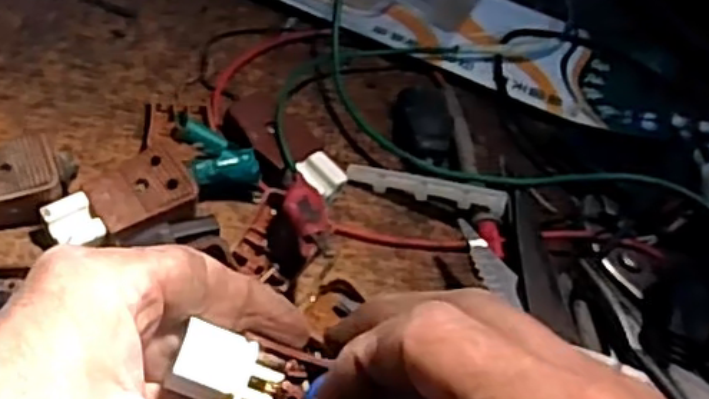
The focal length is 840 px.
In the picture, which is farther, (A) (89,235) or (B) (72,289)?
(A) (89,235)

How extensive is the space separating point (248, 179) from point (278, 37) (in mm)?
110

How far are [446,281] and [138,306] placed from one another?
16.3 cm

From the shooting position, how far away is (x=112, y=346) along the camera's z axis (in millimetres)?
215

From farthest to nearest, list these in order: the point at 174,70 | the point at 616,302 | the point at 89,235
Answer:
the point at 174,70, the point at 616,302, the point at 89,235

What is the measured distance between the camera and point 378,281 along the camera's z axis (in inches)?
13.80

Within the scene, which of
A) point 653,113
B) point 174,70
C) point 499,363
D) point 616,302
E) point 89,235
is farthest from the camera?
point 653,113

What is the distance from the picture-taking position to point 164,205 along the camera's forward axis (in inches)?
12.58

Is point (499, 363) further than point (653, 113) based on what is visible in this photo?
No

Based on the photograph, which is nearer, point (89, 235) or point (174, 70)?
point (89, 235)

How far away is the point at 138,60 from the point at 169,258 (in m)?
0.180

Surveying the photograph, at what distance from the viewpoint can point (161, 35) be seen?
411 mm

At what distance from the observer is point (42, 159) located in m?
0.311

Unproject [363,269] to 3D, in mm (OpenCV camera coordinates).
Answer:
(2, 29, 353)

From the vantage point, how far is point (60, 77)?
37.5 centimetres

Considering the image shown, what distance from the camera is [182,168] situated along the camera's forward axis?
0.329m

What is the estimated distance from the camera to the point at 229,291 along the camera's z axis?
10.31 inches

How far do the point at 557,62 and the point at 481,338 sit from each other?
279mm

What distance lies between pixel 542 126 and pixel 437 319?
22.1 cm

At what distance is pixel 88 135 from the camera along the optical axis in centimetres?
35.6

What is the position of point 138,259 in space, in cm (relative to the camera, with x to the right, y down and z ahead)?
(-6.2, 1.7, 23.4)

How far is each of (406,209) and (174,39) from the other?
14.4 centimetres

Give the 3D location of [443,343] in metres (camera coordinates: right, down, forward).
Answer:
(0.021, 0.036, 0.217)
